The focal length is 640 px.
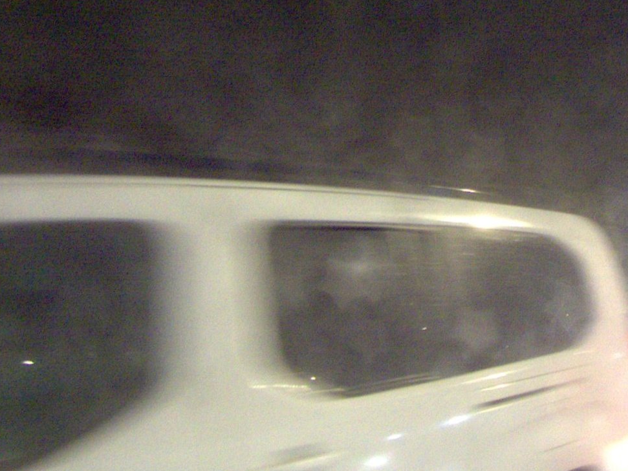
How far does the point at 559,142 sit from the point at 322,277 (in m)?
14.4

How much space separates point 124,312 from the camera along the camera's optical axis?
168 centimetres

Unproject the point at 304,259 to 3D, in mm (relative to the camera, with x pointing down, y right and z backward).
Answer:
(66, -21, -1853)

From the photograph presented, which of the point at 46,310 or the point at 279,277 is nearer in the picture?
the point at 46,310

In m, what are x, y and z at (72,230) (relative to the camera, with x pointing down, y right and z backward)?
(-0.01, -0.54, -1.55)

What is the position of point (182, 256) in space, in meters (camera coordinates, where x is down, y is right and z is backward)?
(0.05, -0.32, -1.63)

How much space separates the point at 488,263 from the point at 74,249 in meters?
1.38

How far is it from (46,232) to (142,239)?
0.22 meters

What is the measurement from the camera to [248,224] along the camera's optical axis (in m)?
1.81

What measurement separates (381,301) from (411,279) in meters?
0.12

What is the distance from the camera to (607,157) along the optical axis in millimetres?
17757

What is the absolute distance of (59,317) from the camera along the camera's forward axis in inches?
63.3

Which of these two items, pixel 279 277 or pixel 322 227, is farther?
pixel 322 227

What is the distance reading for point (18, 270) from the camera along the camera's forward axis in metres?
1.44

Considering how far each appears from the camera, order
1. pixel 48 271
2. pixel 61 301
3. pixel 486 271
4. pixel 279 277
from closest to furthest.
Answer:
pixel 48 271 < pixel 61 301 < pixel 279 277 < pixel 486 271

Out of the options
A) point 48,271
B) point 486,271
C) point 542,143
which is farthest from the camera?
point 542,143

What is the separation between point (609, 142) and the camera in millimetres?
20309

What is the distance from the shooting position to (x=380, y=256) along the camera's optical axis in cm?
202

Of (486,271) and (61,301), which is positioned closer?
(61,301)

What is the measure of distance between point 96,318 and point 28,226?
0.99ft

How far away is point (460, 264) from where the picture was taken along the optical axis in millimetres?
2261

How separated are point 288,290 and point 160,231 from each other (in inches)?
13.5

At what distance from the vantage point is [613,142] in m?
20.4
